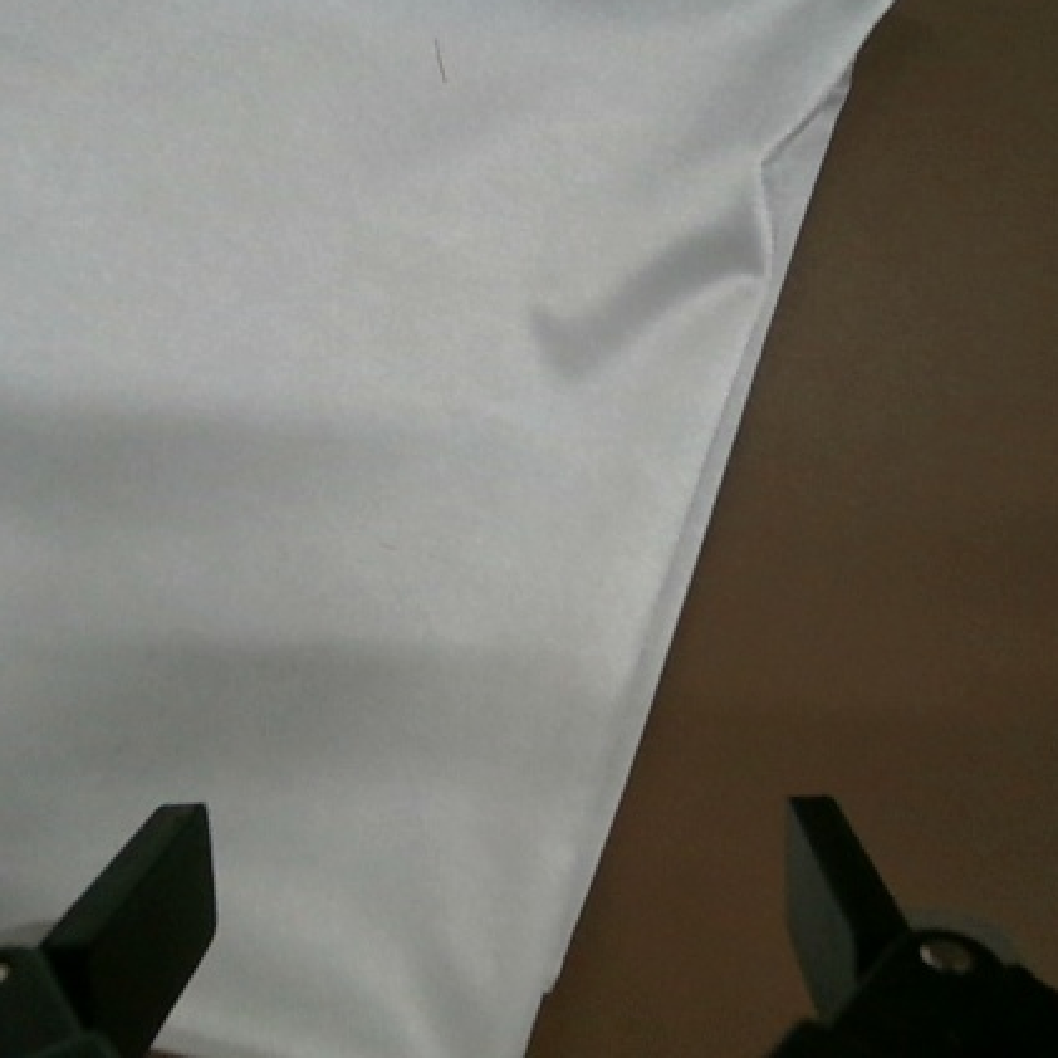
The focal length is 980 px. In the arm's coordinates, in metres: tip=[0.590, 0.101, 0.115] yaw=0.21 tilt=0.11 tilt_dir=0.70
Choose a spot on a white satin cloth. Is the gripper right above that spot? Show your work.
White satin cloth: at (262, 355)
Where the gripper would land: (484, 651)
Error right in the picture: about -0.058 m
Error up in the picture: about 0.082 m
Picture right, in the arm's axes = (cos(yaw), sin(yaw)) = (cos(0.21), sin(0.21)) = (0.978, 0.208)
Picture up, in the arm's axes = (-sin(yaw), cos(yaw)) = (-0.208, 0.978)
Move = error right * picture right + error up * picture up = -0.058 * (0.978, 0.208) + 0.082 * (-0.208, 0.978) = (-0.074, 0.068) m
New position = tip + move = (0.590, 0.101) + (-0.074, 0.068) = (0.516, 0.169) m
Length of the move = sqrt((-0.074)^2 + 0.068^2) = 0.100 m
Lined up (within 0.02 m)? 0.100 >= 0.02, so no
